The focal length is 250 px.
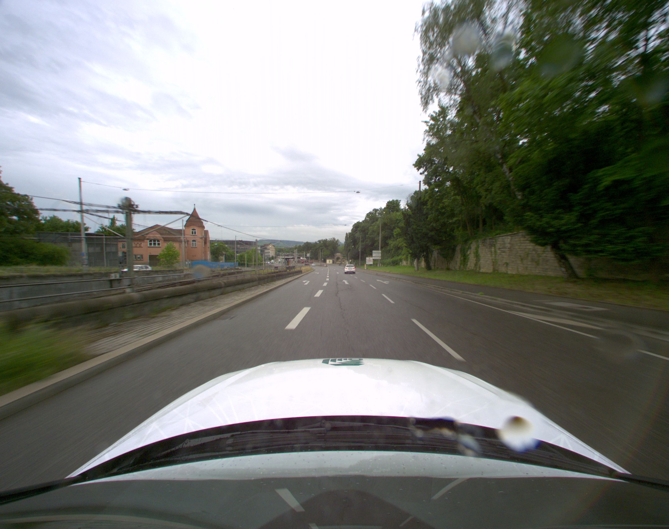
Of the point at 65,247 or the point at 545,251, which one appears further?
the point at 65,247

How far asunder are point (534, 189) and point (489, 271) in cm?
1058

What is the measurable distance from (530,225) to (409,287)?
6.88 m

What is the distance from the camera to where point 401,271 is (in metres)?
31.4

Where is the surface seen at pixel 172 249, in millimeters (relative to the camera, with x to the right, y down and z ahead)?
(-36905, -2863, 55227)

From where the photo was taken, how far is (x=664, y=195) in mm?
9764

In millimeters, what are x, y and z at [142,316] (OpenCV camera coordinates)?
(-5182, 1376, 6582)

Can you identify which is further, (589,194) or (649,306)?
(589,194)

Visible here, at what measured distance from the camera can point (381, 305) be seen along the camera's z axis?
8869 mm

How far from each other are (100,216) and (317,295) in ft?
60.6

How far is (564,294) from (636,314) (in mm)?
3497

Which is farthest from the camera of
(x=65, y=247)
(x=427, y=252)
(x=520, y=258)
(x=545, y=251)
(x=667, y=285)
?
(x=65, y=247)

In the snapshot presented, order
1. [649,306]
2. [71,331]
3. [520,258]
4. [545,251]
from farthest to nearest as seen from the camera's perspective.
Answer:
[520,258] → [545,251] → [649,306] → [71,331]

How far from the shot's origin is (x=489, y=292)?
11.1m

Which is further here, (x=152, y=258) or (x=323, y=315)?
(x=152, y=258)

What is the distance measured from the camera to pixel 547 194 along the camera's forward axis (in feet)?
35.1

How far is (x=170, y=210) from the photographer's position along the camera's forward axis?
17.4 m

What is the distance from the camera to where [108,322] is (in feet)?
18.6

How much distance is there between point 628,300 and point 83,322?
576 inches

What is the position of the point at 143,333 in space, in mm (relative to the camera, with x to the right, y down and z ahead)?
(-3884, 1382, 4981)

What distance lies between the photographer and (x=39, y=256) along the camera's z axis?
35.5 meters

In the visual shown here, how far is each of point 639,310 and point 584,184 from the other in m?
5.33

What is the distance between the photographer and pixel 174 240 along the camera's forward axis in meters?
67.4
